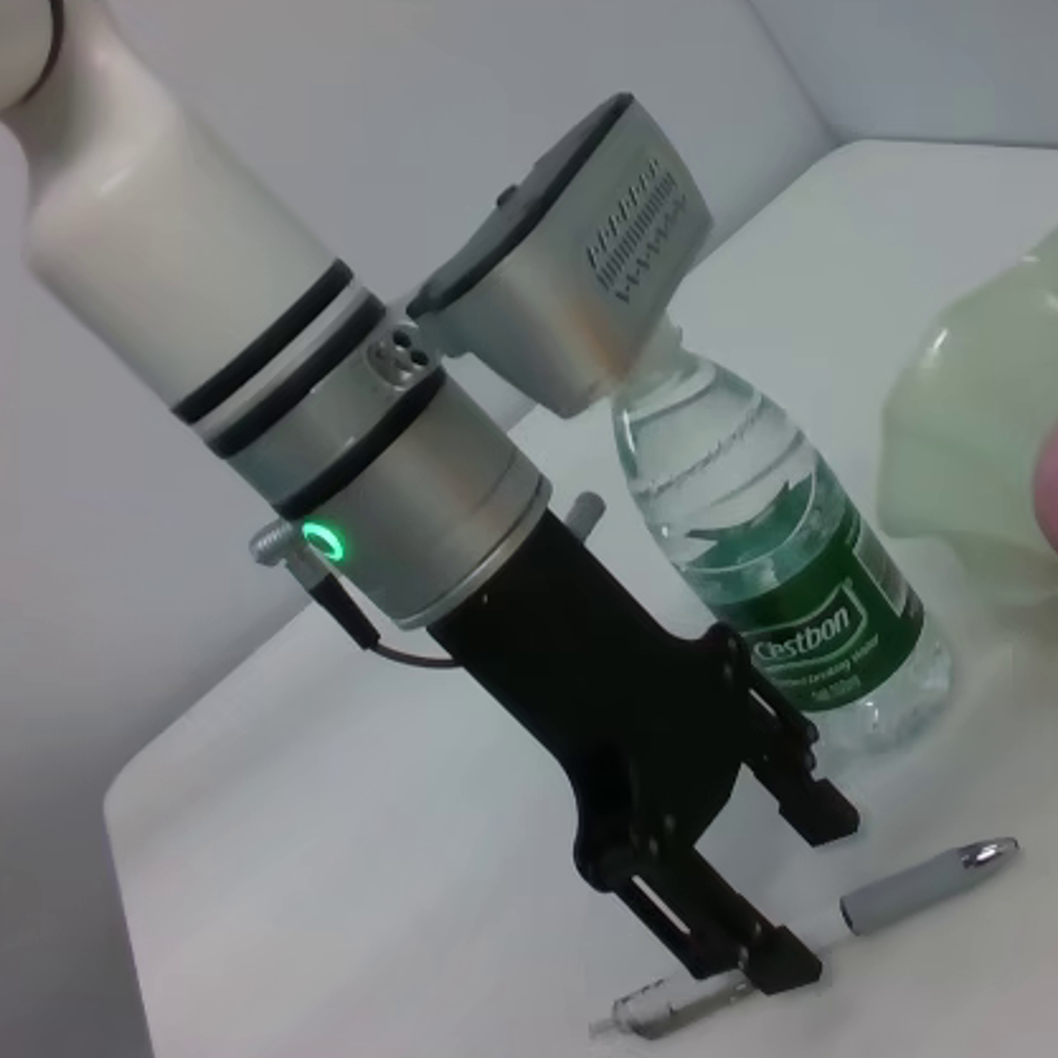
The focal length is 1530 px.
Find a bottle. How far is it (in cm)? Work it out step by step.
Location: (739, 501)
Opposite edges: (701, 597), (841, 488)
Size in pixels = √((841 - 701)² + (597 - 488)²) = 177 px
Physical size ≈ 5.7 cm
Distance = focal length × physical size / size in pixels = 1530 × 5.7 / 177 = 49.3 cm
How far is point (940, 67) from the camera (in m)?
0.829
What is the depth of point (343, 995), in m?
0.585
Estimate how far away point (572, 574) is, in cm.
40.3
